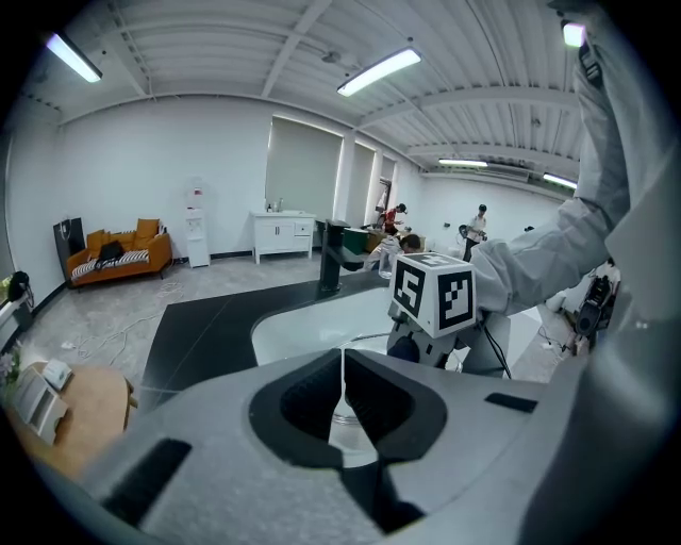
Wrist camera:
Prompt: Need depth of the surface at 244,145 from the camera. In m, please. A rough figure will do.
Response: 1.9 meters.

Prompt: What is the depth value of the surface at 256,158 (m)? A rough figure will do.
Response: 2.1 meters.

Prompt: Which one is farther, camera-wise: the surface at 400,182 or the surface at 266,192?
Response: The surface at 400,182.

